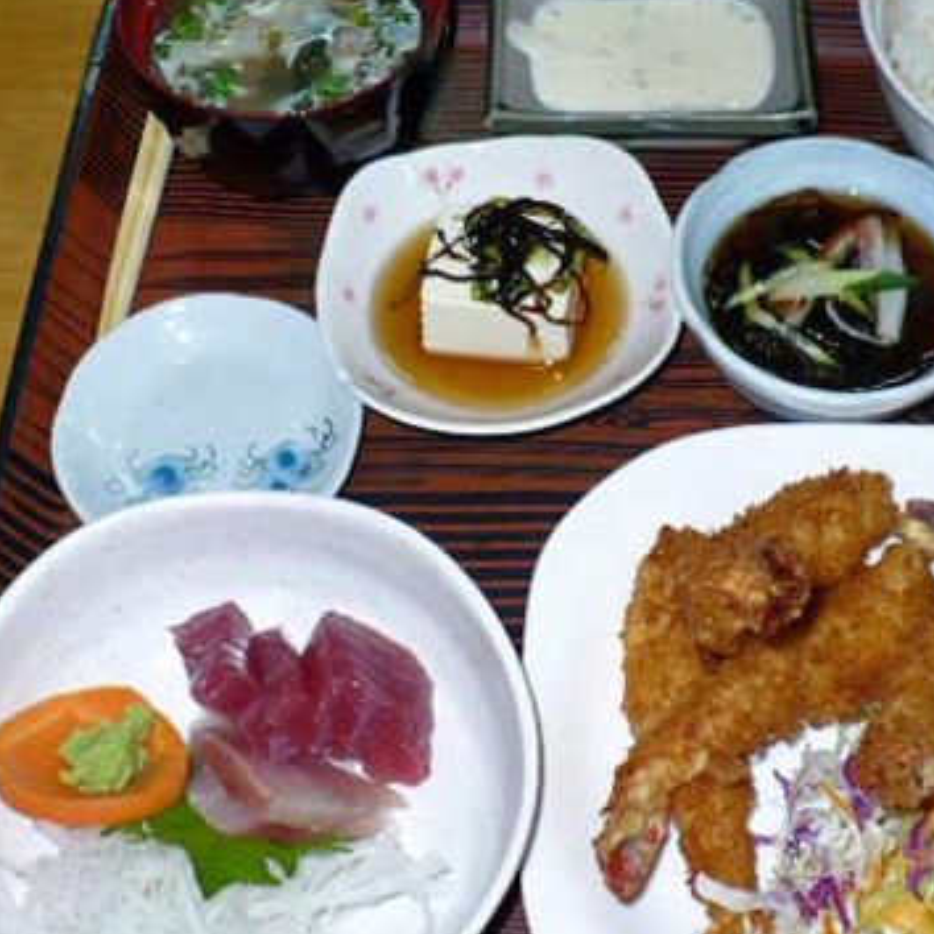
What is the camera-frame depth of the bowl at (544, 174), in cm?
61.7
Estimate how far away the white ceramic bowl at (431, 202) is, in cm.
61.7
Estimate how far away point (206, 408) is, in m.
0.583
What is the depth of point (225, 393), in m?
0.583
